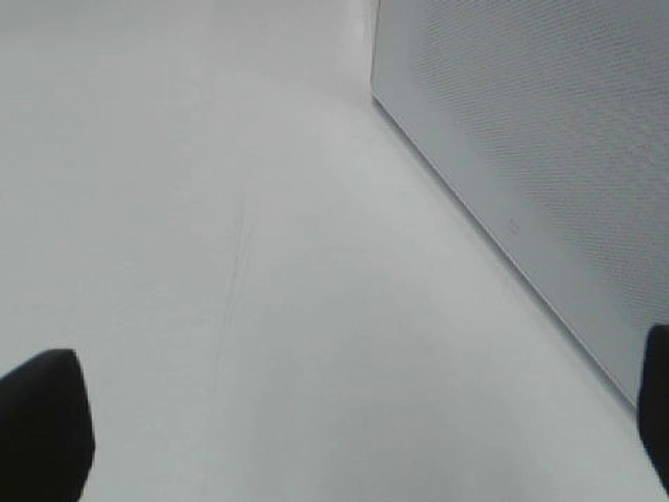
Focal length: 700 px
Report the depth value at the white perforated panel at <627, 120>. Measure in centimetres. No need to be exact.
It's roughly 32 cm from the lens.
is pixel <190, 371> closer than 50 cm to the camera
Yes
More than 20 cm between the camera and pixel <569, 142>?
Yes
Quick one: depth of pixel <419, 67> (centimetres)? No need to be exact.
The camera is 46 cm from pixel <419, 67>.
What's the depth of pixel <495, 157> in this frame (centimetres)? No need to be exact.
Roughly 42 cm from the viewpoint.
